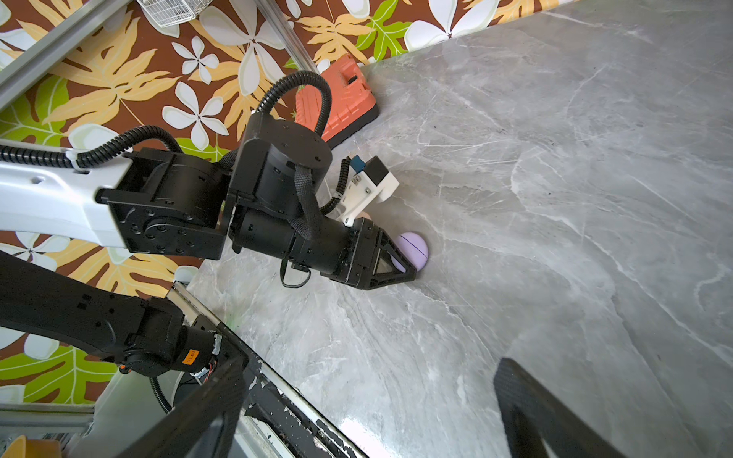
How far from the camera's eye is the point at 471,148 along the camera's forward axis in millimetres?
399

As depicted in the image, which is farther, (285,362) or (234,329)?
(234,329)

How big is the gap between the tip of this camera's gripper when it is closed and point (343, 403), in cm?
25.9

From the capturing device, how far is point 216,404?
0.078 meters

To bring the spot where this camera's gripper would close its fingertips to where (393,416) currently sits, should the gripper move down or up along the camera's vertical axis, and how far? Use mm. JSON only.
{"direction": "down", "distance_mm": 138}

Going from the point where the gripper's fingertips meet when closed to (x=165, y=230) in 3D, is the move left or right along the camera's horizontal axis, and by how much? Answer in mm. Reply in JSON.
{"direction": "left", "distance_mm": 160}

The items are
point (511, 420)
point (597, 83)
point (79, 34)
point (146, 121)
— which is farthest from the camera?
point (146, 121)

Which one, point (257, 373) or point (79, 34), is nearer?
point (257, 373)

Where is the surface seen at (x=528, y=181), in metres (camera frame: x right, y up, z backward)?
(0.208, 0.055, -0.326)

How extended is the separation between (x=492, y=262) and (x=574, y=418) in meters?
0.255

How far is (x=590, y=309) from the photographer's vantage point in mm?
237

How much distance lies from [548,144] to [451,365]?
0.289 m

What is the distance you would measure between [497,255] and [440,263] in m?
0.066

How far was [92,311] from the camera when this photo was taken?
1.013 feet

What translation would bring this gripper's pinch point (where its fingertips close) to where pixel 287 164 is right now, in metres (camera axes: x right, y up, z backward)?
(-0.060, 0.096, -0.101)

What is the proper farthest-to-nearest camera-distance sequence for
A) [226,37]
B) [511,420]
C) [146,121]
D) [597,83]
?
[226,37], [146,121], [597,83], [511,420]

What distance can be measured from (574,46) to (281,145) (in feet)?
1.566

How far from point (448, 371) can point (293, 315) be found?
25.1 centimetres

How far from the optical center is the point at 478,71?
477mm

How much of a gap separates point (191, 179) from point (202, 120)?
1.875ft

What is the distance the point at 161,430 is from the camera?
6.6cm

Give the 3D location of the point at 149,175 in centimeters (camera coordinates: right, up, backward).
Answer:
(-18.5, 4.2, -22.0)

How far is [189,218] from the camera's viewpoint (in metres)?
0.206

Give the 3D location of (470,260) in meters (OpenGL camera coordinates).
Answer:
(0.130, -0.036, -0.315)

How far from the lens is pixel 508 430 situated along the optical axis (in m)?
0.090

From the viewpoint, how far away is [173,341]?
0.377 meters

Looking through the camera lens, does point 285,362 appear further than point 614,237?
Yes
